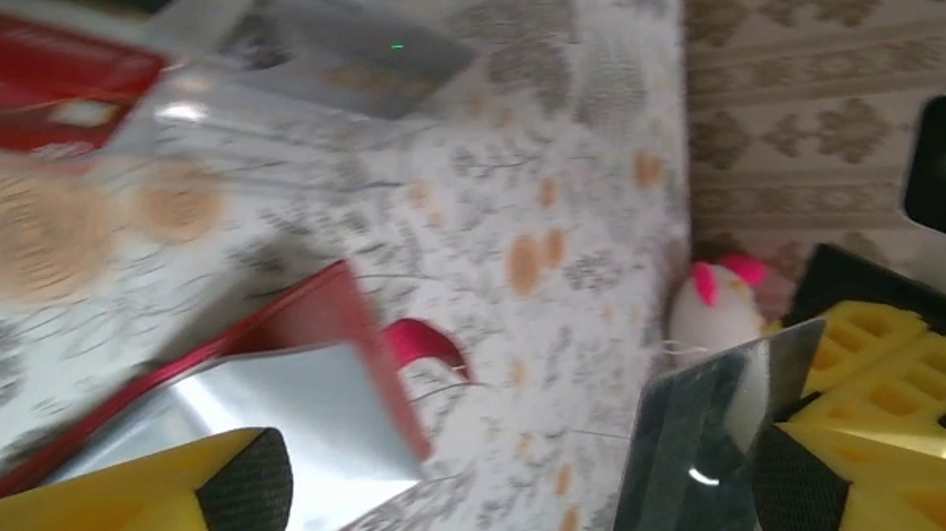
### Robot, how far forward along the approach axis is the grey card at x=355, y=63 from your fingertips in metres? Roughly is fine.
Looks like 0.13 m.

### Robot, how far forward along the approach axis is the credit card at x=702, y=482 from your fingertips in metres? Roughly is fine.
Looks like 0.02 m.

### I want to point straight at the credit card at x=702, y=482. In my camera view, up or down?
Down, in the image.

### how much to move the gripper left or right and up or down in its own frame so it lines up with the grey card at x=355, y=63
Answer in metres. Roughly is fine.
It's 0.05 m to the left and 0.03 m up in the gripper's frame.

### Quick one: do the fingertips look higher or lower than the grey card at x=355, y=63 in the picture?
In the picture, the fingertips appear lower than the grey card at x=355, y=63.

